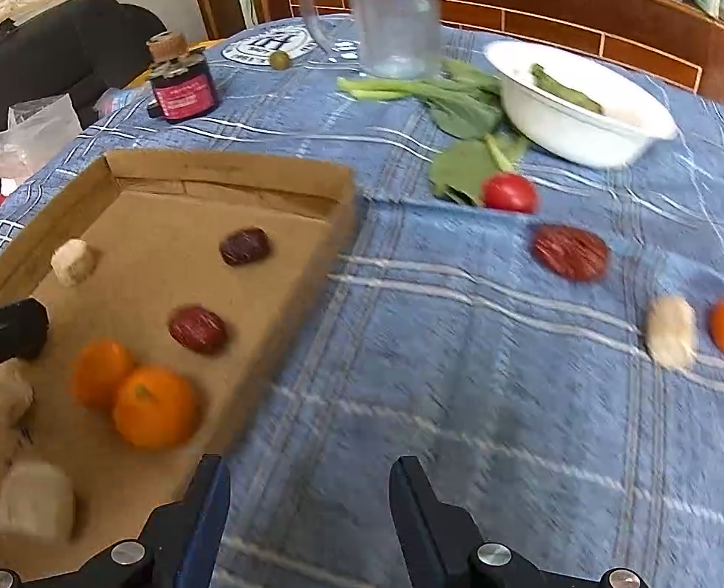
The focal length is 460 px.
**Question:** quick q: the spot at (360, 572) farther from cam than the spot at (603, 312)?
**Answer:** No

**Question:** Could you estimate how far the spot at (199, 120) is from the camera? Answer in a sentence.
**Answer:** The depth of the spot at (199, 120) is 0.358 m.

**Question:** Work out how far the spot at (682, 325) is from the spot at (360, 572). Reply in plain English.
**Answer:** Straight-line distance, the spot at (682, 325) to the spot at (360, 572): 0.184 m.

